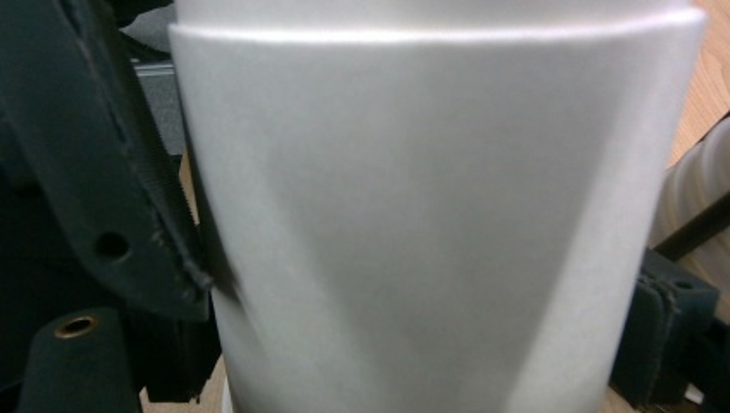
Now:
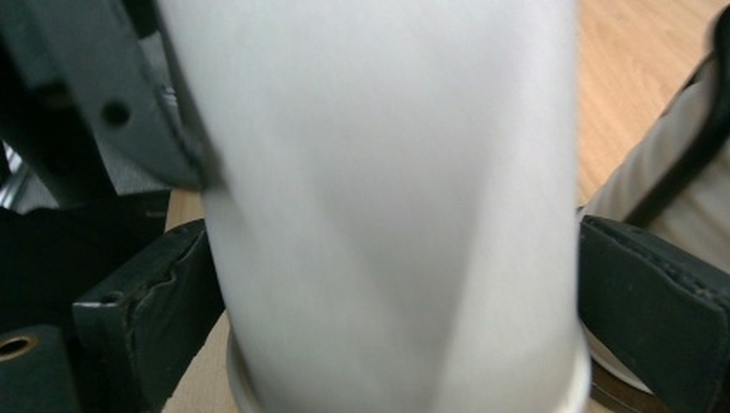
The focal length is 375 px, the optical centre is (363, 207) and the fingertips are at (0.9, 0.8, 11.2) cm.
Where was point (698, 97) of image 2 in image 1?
out of view
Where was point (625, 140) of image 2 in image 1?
[687, 138]
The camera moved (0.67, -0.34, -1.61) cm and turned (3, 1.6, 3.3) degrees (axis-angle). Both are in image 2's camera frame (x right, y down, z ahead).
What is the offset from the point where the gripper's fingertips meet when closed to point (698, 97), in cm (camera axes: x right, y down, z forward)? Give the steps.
Same point in image 1: out of view, so can't triangulate
Depth ~ 10.4 cm
Right of the camera = (x - centre x) * depth / focal length = (698 - 363) * 10.4 / 375 = 9.3 cm
Down from the camera = (y - centre y) * depth / focal length = (97 - 207) * 10.4 / 375 = -3.1 cm
From the fingertips = (right, down, depth) - fingertips = (9.3, -3.1, 10.4) - (0.9, 0.8, 11.2) = (8.4, -3.9, -0.8) cm
Between the fingers? no
